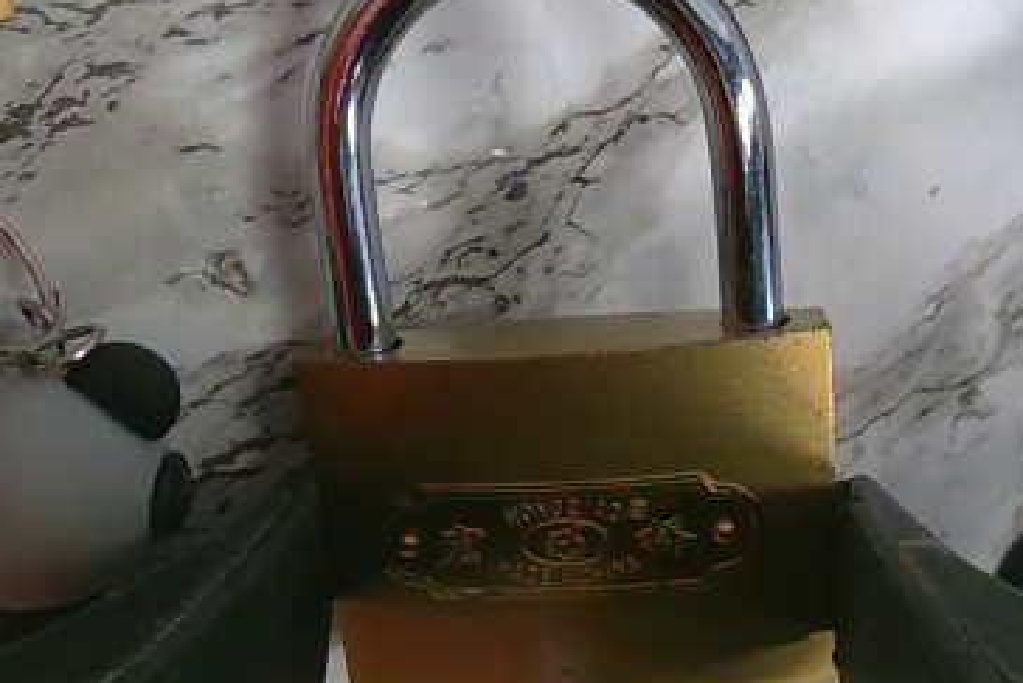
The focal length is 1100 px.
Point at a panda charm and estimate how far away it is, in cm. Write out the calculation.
Position in the image: (26, 482)
Edges: (33, 369), (33, 608)
Size in the image = 608 - 369 = 239 px
True size: about 2.6 cm
Distance = focal length * true size / size in the image = 1100 * 2.6 / 239 = 12.0 cm
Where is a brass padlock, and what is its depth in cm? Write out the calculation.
Position in the image: (583, 504)
Edges: (335, 315), (779, 297)
Size in the image = sqrt((779 - 335)^2 + (315 - 297)^2) = 444 px
True size: about 5.4 cm
Distance = focal length * true size / size in the image = 1100 * 5.4 / 444 = 13.4 cm
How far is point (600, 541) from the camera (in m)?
0.137
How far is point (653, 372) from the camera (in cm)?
13.1
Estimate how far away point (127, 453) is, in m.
0.117
